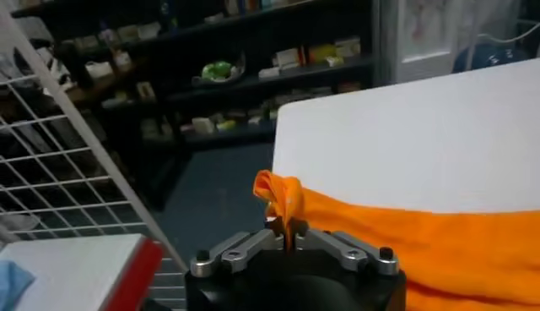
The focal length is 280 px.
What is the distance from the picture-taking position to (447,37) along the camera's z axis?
140.3cm

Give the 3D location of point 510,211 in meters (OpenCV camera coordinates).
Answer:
(0.274, 0.059, 0.313)

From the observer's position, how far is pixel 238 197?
163.4 centimetres

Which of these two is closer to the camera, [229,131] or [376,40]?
[376,40]

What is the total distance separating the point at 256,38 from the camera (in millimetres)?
1825

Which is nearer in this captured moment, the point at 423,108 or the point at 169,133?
the point at 423,108

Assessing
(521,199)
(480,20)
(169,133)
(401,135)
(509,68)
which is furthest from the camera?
(169,133)

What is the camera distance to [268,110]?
1961 millimetres

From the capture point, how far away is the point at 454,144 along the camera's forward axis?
1.383 feet

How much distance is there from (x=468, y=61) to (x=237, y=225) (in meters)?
1.56

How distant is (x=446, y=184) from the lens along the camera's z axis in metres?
0.36

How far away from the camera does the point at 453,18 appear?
1.35 metres

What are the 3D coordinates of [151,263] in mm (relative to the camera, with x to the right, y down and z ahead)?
(-202, 175, 470)

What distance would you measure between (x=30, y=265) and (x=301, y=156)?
490mm

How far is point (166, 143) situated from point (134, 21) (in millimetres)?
848

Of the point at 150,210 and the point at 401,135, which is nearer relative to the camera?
the point at 401,135

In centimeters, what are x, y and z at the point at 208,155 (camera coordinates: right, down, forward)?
(-45.7, -3.0, 207.1)

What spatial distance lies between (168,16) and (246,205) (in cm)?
119.0

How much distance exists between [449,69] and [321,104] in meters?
1.27

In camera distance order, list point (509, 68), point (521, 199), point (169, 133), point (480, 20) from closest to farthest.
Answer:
point (521, 199) < point (509, 68) < point (480, 20) < point (169, 133)

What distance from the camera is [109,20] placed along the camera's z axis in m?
1.86

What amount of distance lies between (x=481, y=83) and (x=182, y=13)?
178.6cm

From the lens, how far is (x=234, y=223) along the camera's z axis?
1484 millimetres
